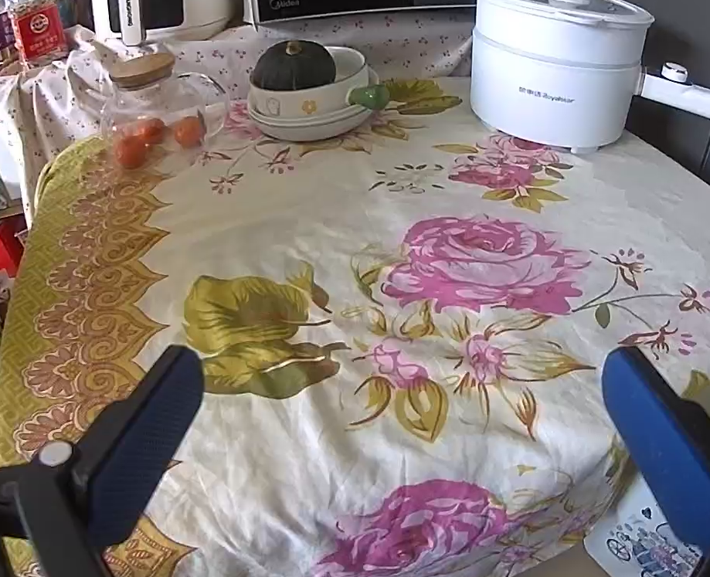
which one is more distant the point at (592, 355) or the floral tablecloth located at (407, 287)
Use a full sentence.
In this photo, of the point at (592, 355) and the floral tablecloth located at (407, 287), the more distant one is the floral tablecloth located at (407, 287).
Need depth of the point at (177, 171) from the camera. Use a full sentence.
By my estimate, the point at (177, 171) is 523 mm from the camera.
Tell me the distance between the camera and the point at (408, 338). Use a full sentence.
The z-distance from the camera to the point at (408, 338) is 342 mm.
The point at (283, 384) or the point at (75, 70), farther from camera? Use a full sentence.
Comparing the point at (283, 384) with the point at (75, 70), the object at greater depth is the point at (75, 70).
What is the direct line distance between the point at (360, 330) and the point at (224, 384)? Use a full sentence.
In the real scene, the point at (360, 330) and the point at (224, 384) are separated by 106 mm, point to point.
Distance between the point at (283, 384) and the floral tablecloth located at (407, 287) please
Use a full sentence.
The segment joining the point at (283, 384) and the floral tablecloth located at (407, 287) has a length of 128 mm.
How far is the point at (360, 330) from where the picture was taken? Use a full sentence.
Seen from the camera, the point at (360, 330) lies at a depth of 349 mm.
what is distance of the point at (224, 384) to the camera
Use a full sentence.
The point at (224, 384) lies at roughly 318 mm from the camera.
